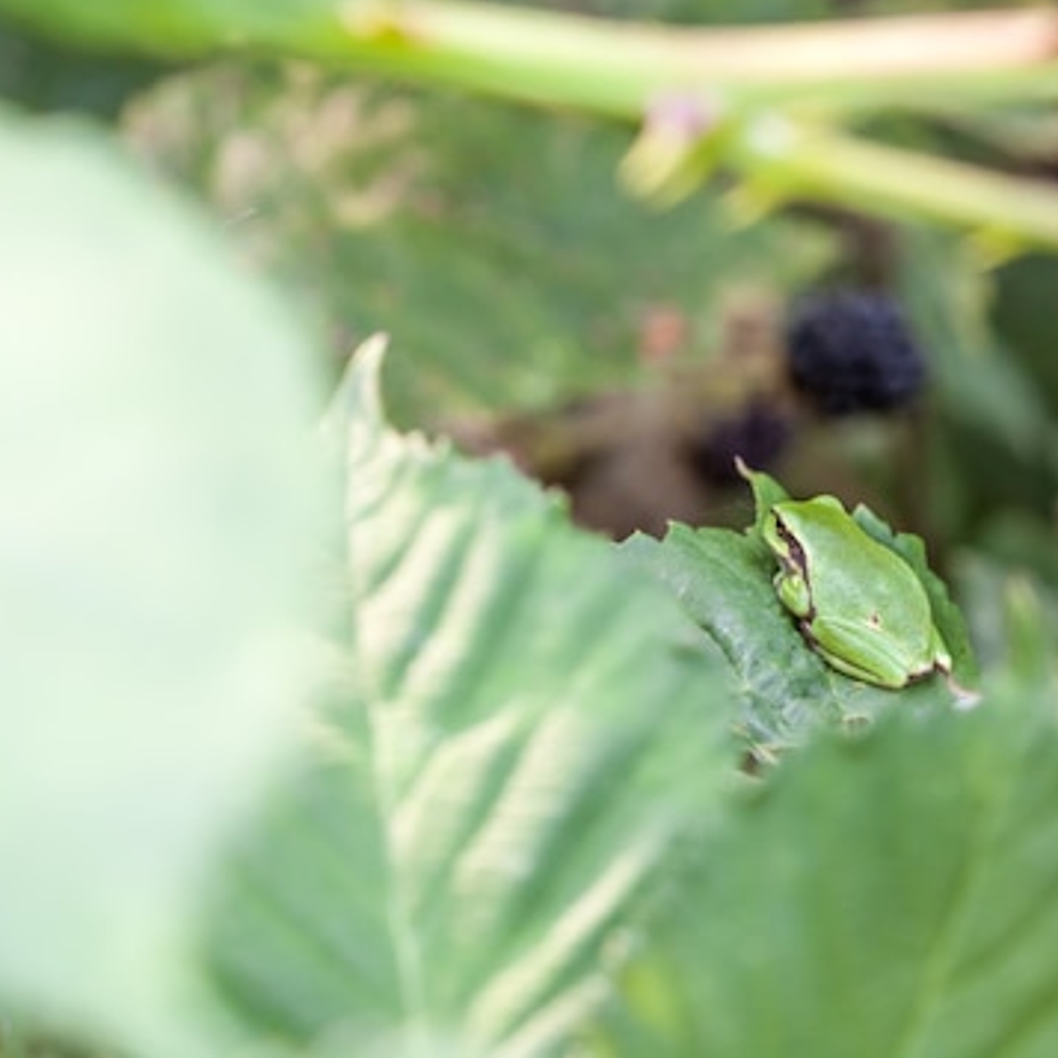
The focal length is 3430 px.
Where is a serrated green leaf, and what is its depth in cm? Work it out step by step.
Location: (760, 641)
Edge pixels: (665, 534), (843, 727)
Size in the image = sqrt((843 - 665)^2 + (727 - 534)^2) = 263 px
Actual size ≈ 3.7 cm
Distance from the camera = focal length * actual size / size in the image = 3430 * 3.7 / 263 = 48.3 cm
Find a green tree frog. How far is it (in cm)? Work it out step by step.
Location: (852, 594)
Edge pixels: (757, 487), (923, 674)
Size in the image = sqrt((923 - 757)^2 + (674 - 487)^2) = 250 px
Actual size ≈ 3.6 cm
Distance from the camera = focal length * actual size / size in the image = 3430 * 3.6 / 250 = 49.4 cm
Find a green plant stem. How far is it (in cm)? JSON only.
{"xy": [929, 188], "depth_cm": 39.0}
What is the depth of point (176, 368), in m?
0.314
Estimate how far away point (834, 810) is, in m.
0.383
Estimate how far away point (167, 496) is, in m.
0.310
